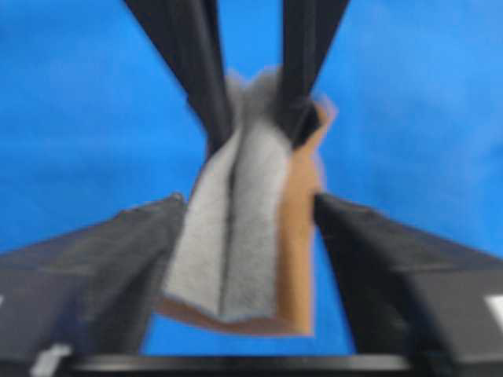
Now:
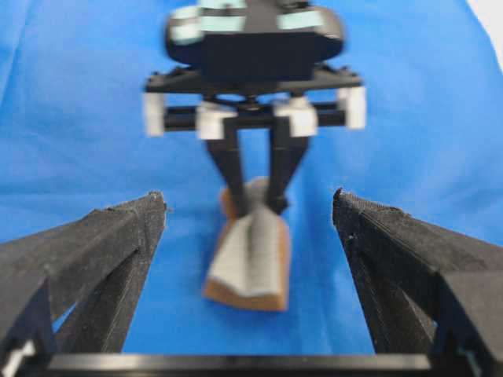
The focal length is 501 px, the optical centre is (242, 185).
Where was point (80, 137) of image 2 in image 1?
[34, 59]
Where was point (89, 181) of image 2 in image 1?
[49, 124]
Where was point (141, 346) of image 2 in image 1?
hidden
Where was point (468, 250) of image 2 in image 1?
on the gripper
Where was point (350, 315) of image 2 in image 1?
hidden
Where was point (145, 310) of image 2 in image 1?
hidden
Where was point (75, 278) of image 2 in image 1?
on the gripper
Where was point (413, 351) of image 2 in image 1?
on the gripper
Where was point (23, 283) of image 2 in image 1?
on the gripper
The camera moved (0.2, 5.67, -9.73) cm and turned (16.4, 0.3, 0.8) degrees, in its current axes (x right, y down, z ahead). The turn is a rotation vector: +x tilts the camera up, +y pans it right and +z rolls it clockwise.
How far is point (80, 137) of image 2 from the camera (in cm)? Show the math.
In image 1: (34, 59)
Lens distortion: small
Corrected for the turn = (34, 59) rotated by (-16.4, -0.3, -0.8) degrees = (36, 208)
Disparity in y = 208 - 137 = 71 px
Pixels from centre = 208 - 185 = 23 px
Depth = (focal length * move down - pixels from centre * move ahead) / disparity = (501 * 5.67 - 23 * (-9.73)) / 71 = (2840.67 - (-223.79)) / 71 = 3064.46 / 71 = 43.2 cm
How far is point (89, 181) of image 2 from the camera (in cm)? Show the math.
In image 1: (49, 124)
Lens distortion: small
Corrected for the turn = (49, 124) rotated by (-16.4, -0.3, -0.8) degrees = (45, 271)
Disparity in y = 271 - 181 = 90 px
Pixels from centre = 271 - 185 = 86 px
Depth = (focal length * move down - pixels from centre * move ahead) / disparity = (501 * 5.67 - 86 * (-9.73)) / 90 = (2840.67 - (-836.78)) / 90 = 3677.45 / 90 = 40.9 cm
